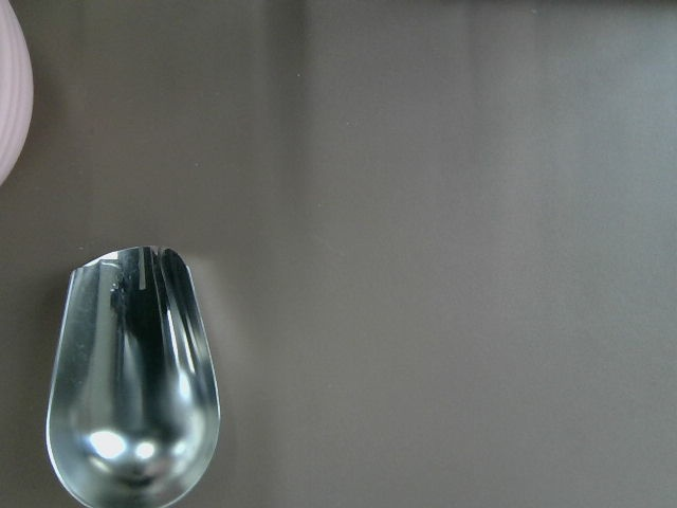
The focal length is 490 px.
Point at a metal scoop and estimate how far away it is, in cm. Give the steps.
Location: (132, 382)
Edges: (52, 377), (215, 377)
Size in the image = 215 − 52 = 163 px
Real size ≈ 9.1 cm
Distance from the camera = focal length × real size / size in the image = 490 × 9.1 / 163 = 27.4 cm
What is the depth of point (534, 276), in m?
0.304
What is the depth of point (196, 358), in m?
0.283
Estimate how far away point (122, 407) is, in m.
0.280
